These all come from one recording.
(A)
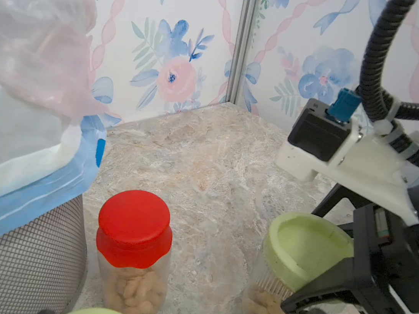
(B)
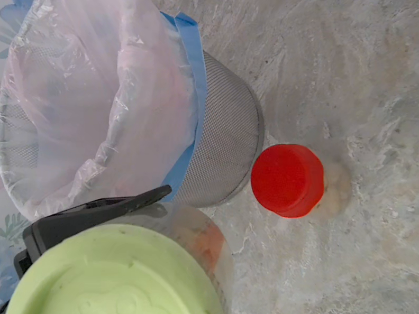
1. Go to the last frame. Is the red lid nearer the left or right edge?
Right
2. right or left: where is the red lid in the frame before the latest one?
Left
